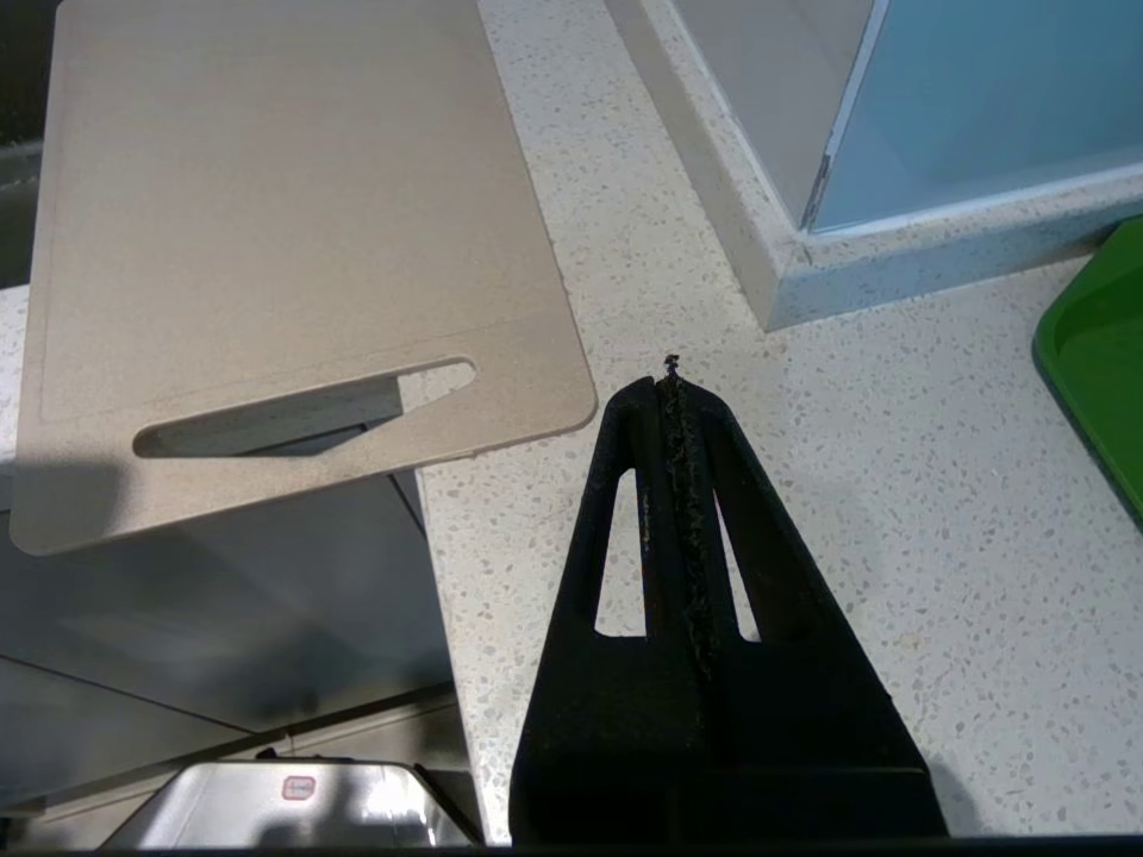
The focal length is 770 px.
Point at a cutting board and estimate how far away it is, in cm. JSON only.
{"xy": [295, 251], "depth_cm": 38.1}
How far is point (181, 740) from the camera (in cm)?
89.3
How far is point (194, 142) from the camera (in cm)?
41.8
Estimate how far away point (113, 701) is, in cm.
70.0
